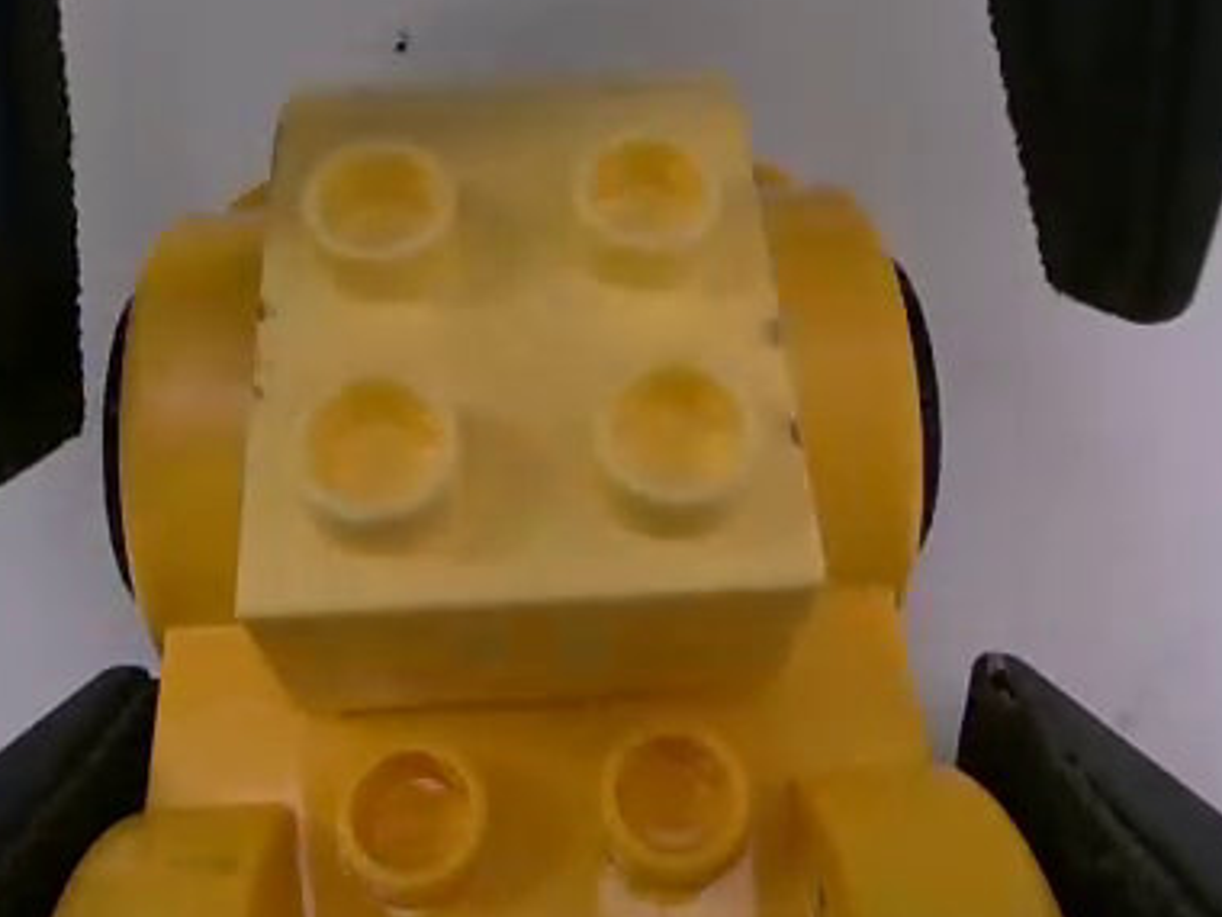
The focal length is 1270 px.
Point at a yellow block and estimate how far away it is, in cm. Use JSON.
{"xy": [528, 484], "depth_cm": 7.2}
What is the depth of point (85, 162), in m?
0.136
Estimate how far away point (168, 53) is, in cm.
14.5
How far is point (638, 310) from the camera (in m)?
0.078
